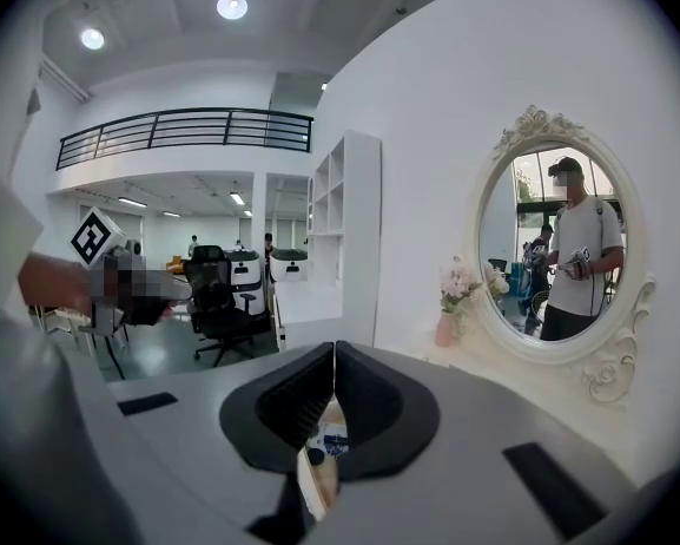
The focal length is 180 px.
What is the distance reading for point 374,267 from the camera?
114.0 centimetres

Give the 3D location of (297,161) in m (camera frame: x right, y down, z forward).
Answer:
(-0.792, -2.066, 2.949)

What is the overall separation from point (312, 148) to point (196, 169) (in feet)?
7.065

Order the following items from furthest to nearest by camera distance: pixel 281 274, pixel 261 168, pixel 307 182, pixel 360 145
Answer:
pixel 307 182
pixel 261 168
pixel 281 274
pixel 360 145

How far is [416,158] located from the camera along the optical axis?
2.517 ft

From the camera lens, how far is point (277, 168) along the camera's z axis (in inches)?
111.83

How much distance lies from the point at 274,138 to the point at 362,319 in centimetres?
362.6

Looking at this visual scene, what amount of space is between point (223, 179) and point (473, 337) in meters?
4.430

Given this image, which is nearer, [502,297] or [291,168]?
[502,297]

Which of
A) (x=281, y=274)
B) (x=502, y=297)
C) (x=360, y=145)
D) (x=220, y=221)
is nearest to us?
(x=502, y=297)

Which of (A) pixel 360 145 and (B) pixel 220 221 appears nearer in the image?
(A) pixel 360 145

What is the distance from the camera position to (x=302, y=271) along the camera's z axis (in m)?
2.400

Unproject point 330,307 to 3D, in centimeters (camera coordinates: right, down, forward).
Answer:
(-6.7, 24.9, 127.5)

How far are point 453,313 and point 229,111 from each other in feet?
14.901

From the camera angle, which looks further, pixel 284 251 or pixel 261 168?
pixel 261 168

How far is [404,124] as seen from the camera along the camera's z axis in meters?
0.797

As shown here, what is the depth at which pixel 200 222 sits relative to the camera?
4.470 m

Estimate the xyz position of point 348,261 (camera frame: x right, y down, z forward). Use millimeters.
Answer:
(49, -66, 1063)

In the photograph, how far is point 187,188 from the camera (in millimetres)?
3191

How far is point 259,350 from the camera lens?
186.6 cm

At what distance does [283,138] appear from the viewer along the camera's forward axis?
9.565 ft

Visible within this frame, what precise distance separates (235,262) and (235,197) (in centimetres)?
290.1

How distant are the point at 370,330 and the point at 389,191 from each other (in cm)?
92.5
